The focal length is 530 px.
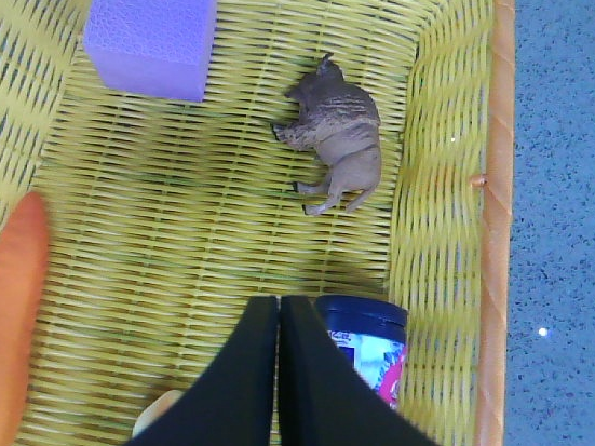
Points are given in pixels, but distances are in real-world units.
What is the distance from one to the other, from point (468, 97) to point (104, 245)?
22.0 centimetres

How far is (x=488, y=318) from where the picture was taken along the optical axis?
9.88 inches

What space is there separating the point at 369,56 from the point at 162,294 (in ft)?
0.640

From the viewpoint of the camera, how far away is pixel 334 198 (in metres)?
0.302

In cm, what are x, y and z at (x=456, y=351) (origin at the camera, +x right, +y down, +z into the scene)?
(7.5, 6.1, 25.9)

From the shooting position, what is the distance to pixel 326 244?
0.313 m

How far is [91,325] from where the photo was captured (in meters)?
0.292

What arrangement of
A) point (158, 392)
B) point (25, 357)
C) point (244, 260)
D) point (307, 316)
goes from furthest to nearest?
point (244, 260) → point (158, 392) → point (25, 357) → point (307, 316)

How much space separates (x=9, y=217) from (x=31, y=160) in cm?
3.7

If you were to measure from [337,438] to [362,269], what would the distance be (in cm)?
24.9

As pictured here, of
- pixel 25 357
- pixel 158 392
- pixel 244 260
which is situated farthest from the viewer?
pixel 244 260

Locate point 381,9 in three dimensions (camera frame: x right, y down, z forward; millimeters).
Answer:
(54, -136, 339)

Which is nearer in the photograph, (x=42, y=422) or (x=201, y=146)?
(x=42, y=422)

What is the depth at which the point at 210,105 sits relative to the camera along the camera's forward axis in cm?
32.6

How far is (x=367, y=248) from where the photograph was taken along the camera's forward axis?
313 mm

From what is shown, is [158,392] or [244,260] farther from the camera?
[244,260]

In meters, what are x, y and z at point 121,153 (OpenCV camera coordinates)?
(-0.105, -0.041, 0.315)

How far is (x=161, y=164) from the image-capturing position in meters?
0.315

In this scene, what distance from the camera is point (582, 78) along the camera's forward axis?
35.8 centimetres

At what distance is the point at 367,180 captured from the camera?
11.87 inches

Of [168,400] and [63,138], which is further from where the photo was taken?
[63,138]

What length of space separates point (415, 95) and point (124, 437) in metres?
0.257

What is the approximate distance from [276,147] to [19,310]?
16.6cm
